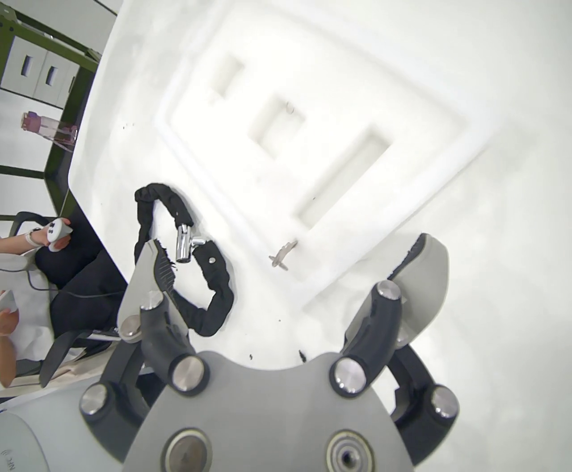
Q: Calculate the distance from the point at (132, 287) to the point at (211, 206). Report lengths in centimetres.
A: 20.9
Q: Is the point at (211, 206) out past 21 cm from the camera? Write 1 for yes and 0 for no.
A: 1
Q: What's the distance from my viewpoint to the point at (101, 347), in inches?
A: 28.3
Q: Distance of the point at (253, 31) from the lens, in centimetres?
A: 20.8
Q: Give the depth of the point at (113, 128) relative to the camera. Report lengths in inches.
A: 15.9
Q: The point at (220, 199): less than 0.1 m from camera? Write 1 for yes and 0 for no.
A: 0
